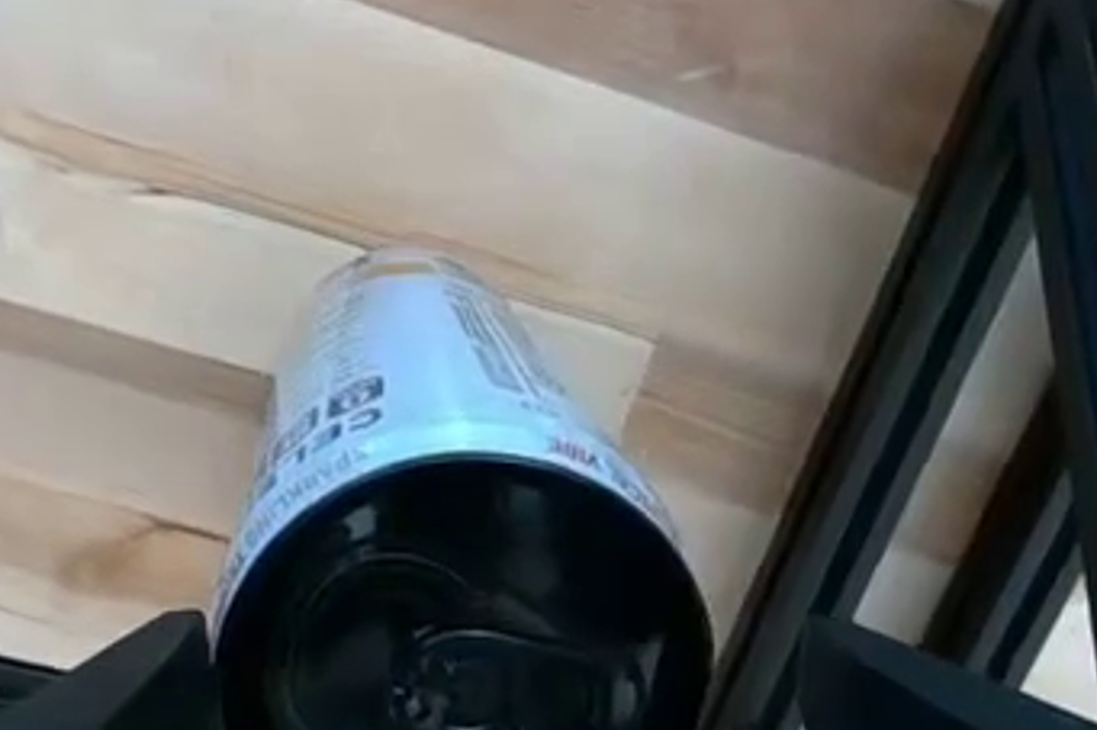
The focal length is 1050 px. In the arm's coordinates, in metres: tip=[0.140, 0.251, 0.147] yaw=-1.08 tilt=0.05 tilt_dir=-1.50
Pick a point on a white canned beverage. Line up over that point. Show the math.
White canned beverage: at (448, 445)
Spot straight below the gripper: (531, 628)
Gap right in the picture ≈ -0.009 m
Gap up in the picture ≈ 0.021 m
Picture right, in the arm's axes = (cos(yaw), sin(yaw)) = (cos(-1.08), sin(-1.08)) = (0.471, -0.882)
Picture up, in the arm's axes = (-sin(yaw), cos(yaw)) = (0.882, 0.471)
Move = gap right · picture right + gap up · picture up = -0.009 · (0.471, -0.882) + 0.021 · (0.882, 0.471) = (0.014, 0.018) m
Target = tip + move = (0.140, 0.251) + (0.014, 0.018) = (0.154, 0.269) m
Distance to move = √(0.014² + 0.018²) = 0.023 m
Lined up before moving (within 0.02 m)? 0.023 ≥ 0.02, so no
